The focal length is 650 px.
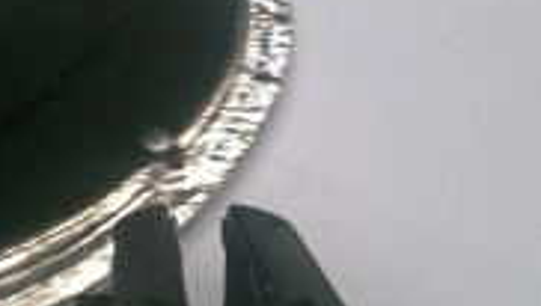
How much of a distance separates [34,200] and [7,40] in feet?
0.155

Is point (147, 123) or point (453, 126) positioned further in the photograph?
point (453, 126)

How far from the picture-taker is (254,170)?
0.508 feet

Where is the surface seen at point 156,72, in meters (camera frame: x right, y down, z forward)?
(-0.028, -0.019, 0.155)

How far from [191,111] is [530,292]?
0.082m

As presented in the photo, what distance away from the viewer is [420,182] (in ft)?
0.529

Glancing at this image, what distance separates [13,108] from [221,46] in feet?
0.179

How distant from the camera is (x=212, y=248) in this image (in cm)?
13.9

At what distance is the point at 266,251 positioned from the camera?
0.087 meters

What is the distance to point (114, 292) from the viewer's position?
74 mm

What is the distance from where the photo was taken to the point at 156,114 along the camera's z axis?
147mm

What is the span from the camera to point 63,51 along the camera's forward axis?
15.1 cm

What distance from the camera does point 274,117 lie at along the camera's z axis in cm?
16.7

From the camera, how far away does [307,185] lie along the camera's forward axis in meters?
0.155

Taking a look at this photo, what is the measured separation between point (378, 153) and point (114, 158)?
0.065 metres

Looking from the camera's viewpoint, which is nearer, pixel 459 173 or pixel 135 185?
pixel 135 185

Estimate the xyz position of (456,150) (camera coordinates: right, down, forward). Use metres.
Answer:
(0.044, 0.000, 0.170)

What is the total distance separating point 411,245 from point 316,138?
0.114ft

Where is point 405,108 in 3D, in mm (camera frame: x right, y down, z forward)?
(33, -11, 177)

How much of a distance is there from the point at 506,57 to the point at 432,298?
8.4 centimetres

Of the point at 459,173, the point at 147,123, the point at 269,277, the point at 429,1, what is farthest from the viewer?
the point at 429,1

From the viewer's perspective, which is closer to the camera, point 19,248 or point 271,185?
point 19,248

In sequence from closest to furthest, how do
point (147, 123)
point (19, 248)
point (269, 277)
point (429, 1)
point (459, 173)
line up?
point (269, 277), point (19, 248), point (147, 123), point (459, 173), point (429, 1)
